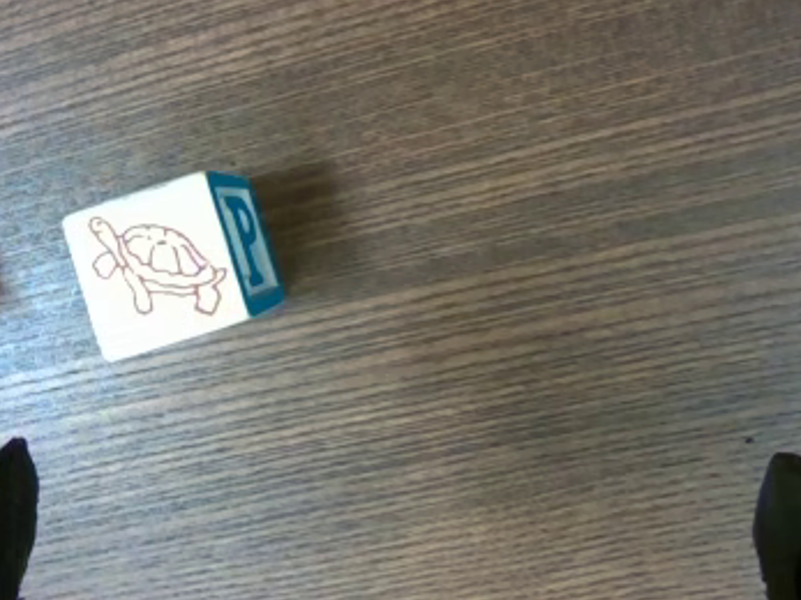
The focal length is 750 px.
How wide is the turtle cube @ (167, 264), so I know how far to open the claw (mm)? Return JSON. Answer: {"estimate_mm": 38}
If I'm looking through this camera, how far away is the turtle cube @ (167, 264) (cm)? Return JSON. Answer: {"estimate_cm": 14.2}
